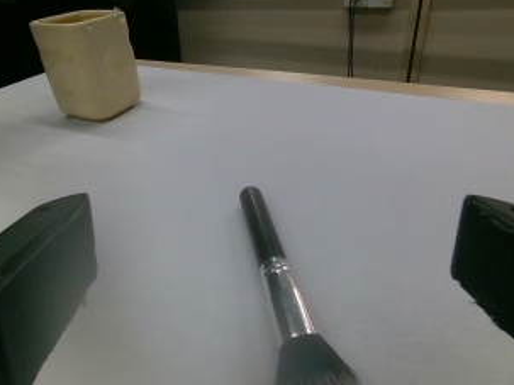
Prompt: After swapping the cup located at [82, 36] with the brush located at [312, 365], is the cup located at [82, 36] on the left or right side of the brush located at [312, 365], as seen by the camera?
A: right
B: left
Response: A

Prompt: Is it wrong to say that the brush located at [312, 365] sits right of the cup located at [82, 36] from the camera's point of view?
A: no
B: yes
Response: A

